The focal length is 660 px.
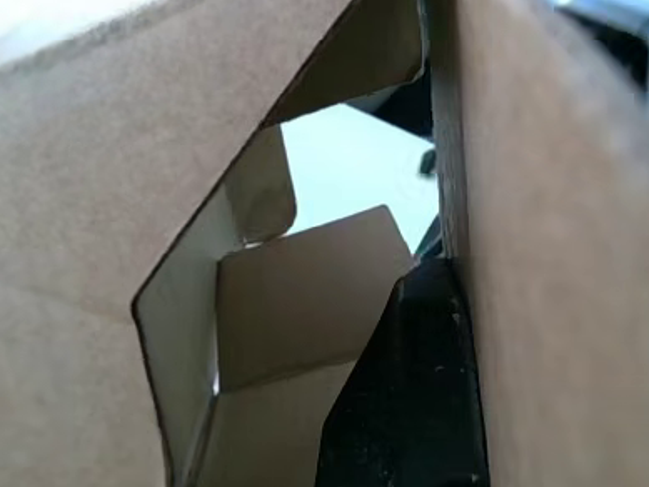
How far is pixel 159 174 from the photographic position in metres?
0.052

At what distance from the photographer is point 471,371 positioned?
6.4cm

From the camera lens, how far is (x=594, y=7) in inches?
8.40

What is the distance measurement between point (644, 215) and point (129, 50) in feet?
0.127

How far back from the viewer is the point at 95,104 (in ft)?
0.169

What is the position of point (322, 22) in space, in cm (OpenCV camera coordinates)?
(0.0, -1.7, 5.0)

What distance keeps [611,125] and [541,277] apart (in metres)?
0.015

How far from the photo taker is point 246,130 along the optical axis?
0.165 ft

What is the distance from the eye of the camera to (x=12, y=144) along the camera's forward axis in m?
0.053

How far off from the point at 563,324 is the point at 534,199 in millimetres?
11

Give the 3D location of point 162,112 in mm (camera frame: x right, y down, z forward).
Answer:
(-12, -10, 51)

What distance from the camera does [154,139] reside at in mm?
52

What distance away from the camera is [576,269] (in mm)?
46

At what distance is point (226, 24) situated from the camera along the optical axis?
0.163 feet

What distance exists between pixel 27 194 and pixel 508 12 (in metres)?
0.042

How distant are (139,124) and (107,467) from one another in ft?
0.090

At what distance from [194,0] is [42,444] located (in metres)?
0.038

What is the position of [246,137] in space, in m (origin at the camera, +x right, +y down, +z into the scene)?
(-0.006, -0.008, 0.050)
